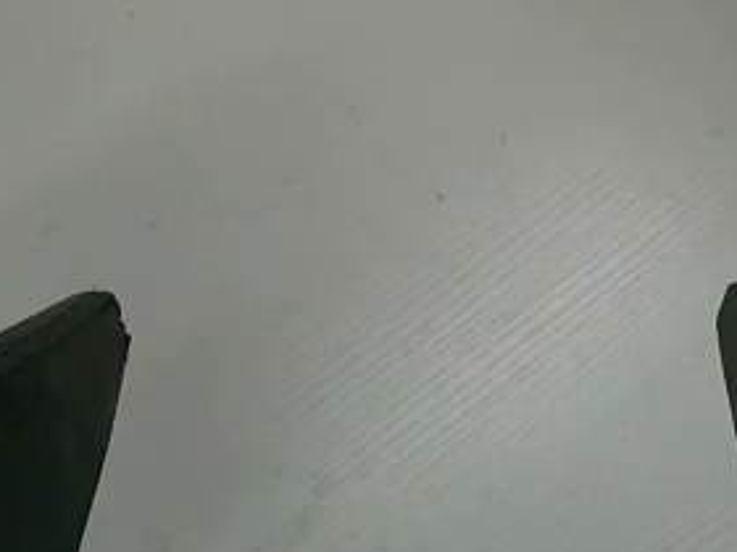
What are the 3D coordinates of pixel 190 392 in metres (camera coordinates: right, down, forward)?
(-0.070, 0.046, 0.432)

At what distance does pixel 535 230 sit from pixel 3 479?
1.089 feet

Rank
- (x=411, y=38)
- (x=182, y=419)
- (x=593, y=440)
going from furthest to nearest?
(x=411, y=38), (x=182, y=419), (x=593, y=440)

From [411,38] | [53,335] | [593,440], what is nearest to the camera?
[53,335]

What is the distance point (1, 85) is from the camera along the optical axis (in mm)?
486

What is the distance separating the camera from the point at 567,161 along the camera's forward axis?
433mm

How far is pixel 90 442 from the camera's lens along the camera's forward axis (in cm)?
14.2

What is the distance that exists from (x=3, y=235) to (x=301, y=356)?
14.5 centimetres

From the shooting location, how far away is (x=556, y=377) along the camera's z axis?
0.410 metres

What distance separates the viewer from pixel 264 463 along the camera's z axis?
1.376ft

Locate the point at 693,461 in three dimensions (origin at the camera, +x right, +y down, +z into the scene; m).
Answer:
(0.123, 0.070, 0.393)

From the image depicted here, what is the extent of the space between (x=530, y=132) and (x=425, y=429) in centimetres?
13.2

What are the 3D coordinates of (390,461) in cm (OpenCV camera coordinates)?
(0.9, 7.1, 41.2)

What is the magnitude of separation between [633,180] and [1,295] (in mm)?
271

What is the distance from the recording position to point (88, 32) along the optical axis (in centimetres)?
48.7

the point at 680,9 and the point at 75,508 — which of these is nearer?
the point at 75,508

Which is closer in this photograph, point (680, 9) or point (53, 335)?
point (53, 335)

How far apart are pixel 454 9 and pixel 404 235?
0.109 m

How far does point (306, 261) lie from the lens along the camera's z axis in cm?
44.0

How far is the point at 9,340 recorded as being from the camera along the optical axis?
0.410ft

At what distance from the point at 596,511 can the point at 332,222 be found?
0.516 feet

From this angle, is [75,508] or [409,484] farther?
[409,484]

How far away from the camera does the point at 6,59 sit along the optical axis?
489 millimetres
